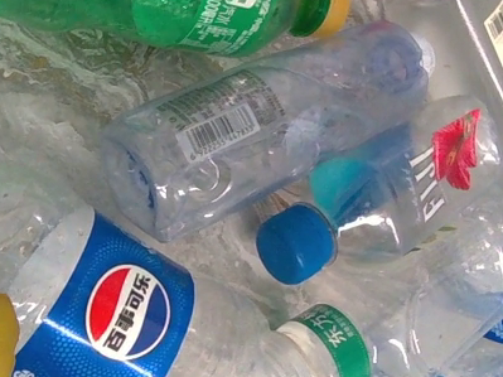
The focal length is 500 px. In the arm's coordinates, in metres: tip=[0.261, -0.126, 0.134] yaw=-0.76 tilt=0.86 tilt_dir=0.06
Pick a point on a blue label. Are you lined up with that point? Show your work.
Blue label: at (116, 315)
Where the gripper would land, going straight down: (122, 277)
Offset right in the picture ≈ -0.002 m
Offset up in the picture ≈ -0.010 m
Picture right, in the arm's axes = (cos(yaw), sin(yaw)) = (cos(-0.76), sin(-0.76)) = (0.725, -0.689)
Picture up, in the arm's axes = (-sin(yaw), cos(yaw)) = (0.689, 0.725)
Move = offset right × picture right + offset up × picture up = -0.002 × (0.725, -0.689) + (-0.010) × (0.689, 0.725) = (-0.008, -0.006) m
Goal = tip + move = (0.261, -0.126) + (-0.008, -0.006) = (0.253, -0.132) m
Distance to move = √((-0.008)² + (-0.006)²) = 0.010 m
Lined up (within 0.02 m)? 0.010 < 0.02, so yes
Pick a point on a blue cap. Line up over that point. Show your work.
Blue cap: at (295, 242)
Where the gripper would land, going straight down: (122, 277)
Offset right in the picture ≈ 0.081 m
Offset up in the picture ≈ 0.005 m
Picture right, in the arm's axes = (cos(yaw), sin(yaw)) = (cos(-0.76), sin(-0.76)) = (0.725, -0.689)
Picture up, in the arm's axes = (-sin(yaw), cos(yaw)) = (0.689, 0.725)
Move = offset right × picture right + offset up × picture up = 0.081 × (0.725, -0.689) + 0.005 × (0.689, 0.725) = (0.062, -0.052) m
Goal = tip + move = (0.261, -0.126) + (0.062, -0.052) = (0.323, -0.178) m
Distance to move = √(0.062² + (-0.052)²) = 0.081 m
Lined up already (within 0.02 m)? 0.081 ≥ 0.02, so no
